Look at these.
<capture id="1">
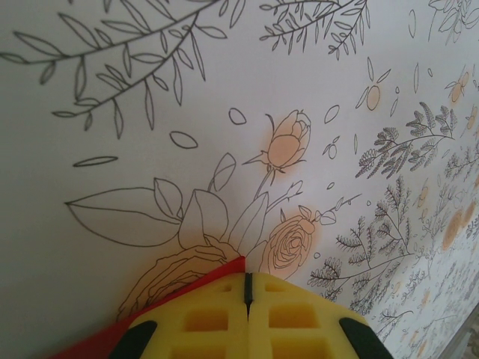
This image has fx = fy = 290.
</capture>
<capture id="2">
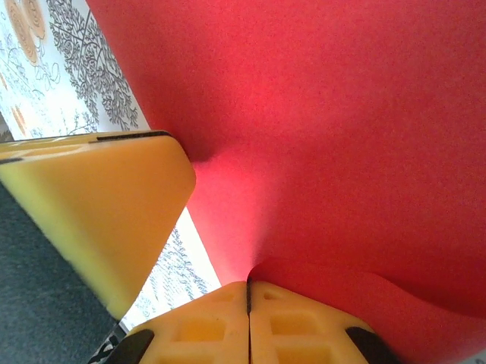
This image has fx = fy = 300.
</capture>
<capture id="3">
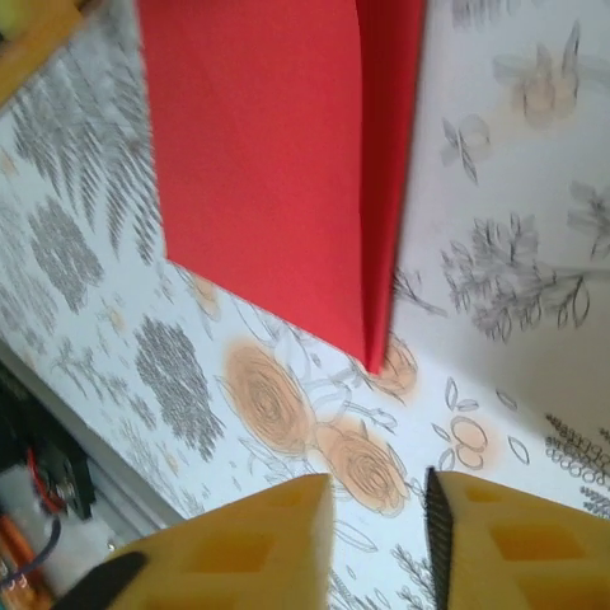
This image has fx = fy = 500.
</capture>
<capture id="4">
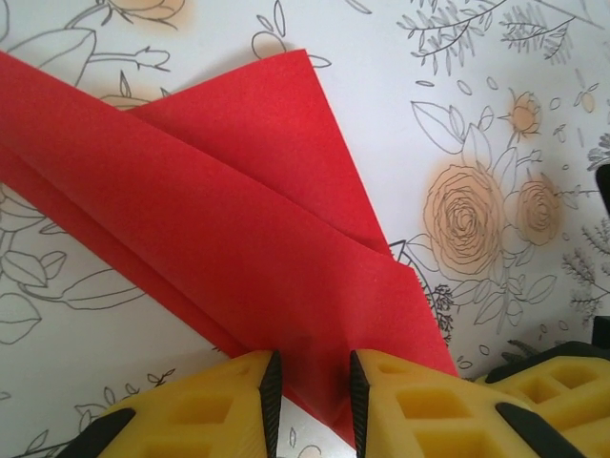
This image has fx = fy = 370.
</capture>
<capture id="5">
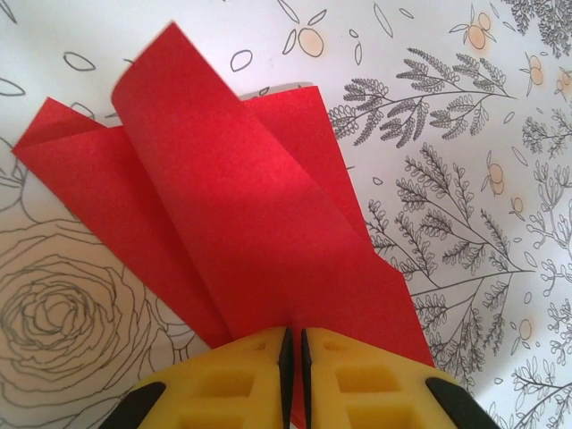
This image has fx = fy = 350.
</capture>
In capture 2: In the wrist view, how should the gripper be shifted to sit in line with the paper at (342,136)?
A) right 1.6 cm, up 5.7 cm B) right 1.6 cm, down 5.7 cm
A

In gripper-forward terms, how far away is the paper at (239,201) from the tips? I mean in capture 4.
1.0 cm.

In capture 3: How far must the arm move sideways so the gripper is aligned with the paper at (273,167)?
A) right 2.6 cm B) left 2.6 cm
B

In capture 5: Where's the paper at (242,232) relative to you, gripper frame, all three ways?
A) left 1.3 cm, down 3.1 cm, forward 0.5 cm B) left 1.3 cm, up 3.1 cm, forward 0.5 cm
B

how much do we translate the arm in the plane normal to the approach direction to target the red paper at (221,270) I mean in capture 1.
Left 0.8 cm, up 1.0 cm.

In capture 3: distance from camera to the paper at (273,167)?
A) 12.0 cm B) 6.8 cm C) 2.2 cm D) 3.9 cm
A

